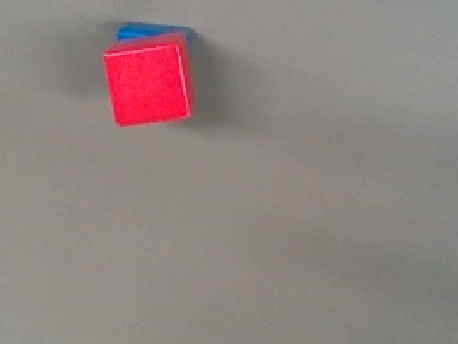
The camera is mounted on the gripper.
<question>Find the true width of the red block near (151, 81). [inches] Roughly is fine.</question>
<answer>2 in.</answer>
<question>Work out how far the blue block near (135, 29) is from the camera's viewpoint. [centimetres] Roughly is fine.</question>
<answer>47 cm.</answer>
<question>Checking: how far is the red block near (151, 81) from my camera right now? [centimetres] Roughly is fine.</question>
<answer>42 cm.</answer>
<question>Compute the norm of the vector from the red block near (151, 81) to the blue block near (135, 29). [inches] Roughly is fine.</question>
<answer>3 in.</answer>
